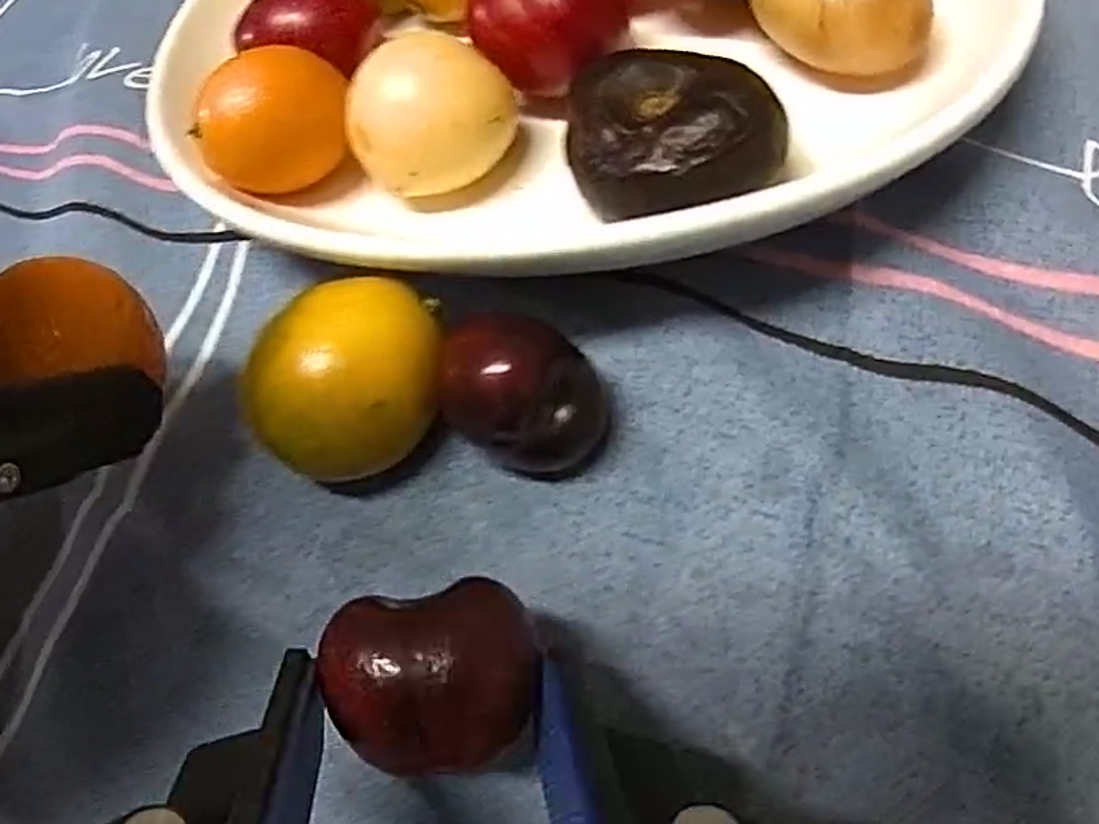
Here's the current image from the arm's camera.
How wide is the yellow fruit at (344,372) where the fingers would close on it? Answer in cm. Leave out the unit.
4
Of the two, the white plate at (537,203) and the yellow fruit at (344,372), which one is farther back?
white plate
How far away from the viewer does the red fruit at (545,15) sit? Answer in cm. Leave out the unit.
16
